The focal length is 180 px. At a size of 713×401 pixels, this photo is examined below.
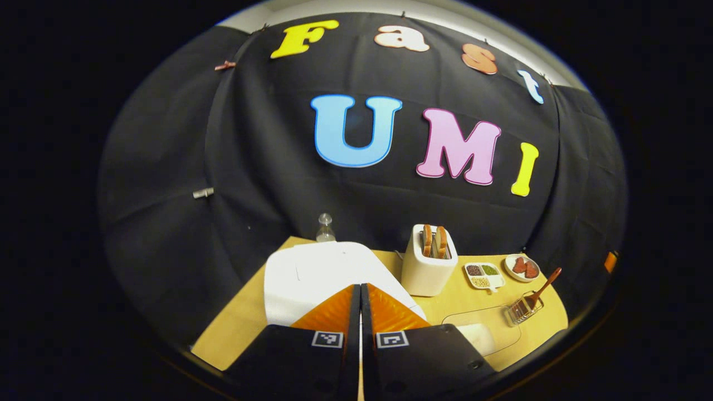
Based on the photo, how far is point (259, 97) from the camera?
1.664ft

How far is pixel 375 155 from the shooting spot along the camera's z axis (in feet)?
1.934

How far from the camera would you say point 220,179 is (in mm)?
597

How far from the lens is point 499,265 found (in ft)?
1.706

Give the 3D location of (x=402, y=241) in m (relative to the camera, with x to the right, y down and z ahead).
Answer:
(0.180, 0.169, 0.686)

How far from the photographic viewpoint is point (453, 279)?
0.486 meters

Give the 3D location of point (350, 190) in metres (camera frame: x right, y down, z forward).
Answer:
(-0.027, -0.056, 0.638)

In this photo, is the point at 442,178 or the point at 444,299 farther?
the point at 442,178

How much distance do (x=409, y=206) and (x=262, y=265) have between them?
2.477ft

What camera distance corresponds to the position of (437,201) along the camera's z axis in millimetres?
619

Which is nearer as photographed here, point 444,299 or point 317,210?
point 444,299

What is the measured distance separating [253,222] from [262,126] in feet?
1.510

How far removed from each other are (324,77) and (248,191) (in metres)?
0.601

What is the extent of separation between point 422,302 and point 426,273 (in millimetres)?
122

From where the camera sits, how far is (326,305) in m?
0.110

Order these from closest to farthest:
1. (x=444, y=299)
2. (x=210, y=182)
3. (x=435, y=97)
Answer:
(x=444, y=299) → (x=435, y=97) → (x=210, y=182)

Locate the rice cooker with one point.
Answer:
(317, 273)

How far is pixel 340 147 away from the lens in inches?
23.15
